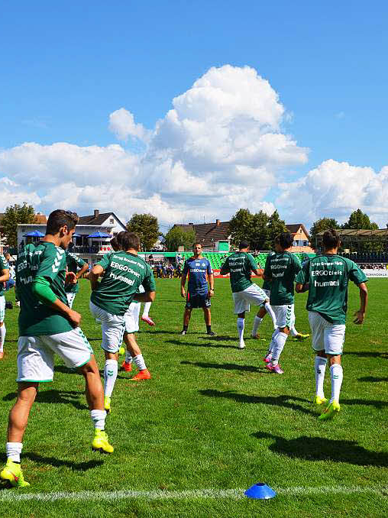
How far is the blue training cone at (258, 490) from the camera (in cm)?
399.6
